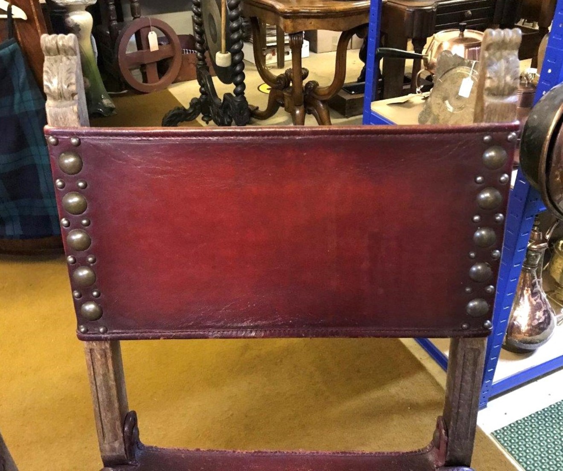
Measure longest side of the row of brass studs located at (486, 234). (Unit: meters) Number only.

0.238

Could you work out the distance between the row of brass studs located at (486, 234) and the brass vase located at (529, 303)? (Unit: meters) Number only.

0.702

wondering how long the red leather chair back located at (282, 231) is
(Unit: meters) Number only.

0.542

Between the row of brass studs located at (486, 234) and the brass vase located at (529, 303), which is at greater depth?

brass vase

Work out how long the brass vase located at (529, 303) is. (Unit: meters) Number only.

0.258

